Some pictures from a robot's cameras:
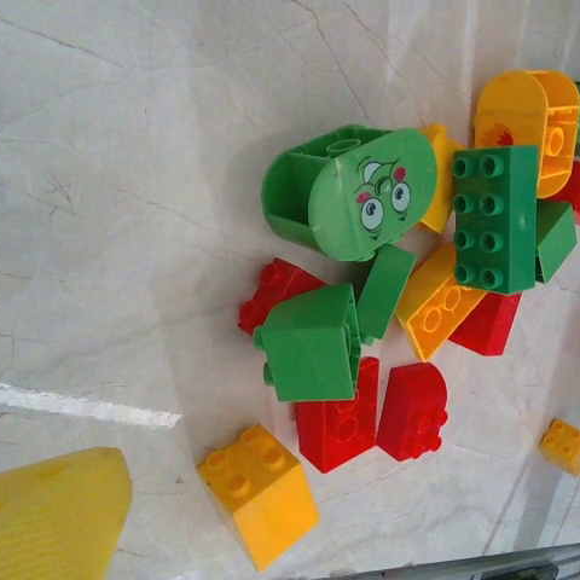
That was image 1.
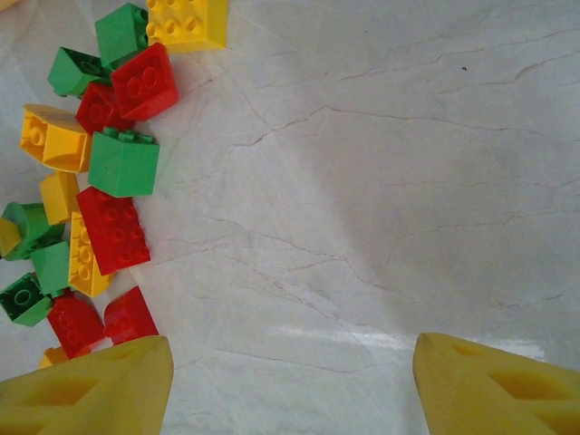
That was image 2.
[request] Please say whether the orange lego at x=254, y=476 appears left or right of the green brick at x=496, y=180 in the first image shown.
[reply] Left.
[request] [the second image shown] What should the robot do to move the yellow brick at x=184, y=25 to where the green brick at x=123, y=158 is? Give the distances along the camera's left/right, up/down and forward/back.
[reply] Left: 4.7 cm; down: 7.5 cm; forward: 2.5 cm.
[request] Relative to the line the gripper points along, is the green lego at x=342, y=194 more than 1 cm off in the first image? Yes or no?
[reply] Yes.
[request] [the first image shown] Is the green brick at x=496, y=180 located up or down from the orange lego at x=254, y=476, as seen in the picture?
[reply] Up.
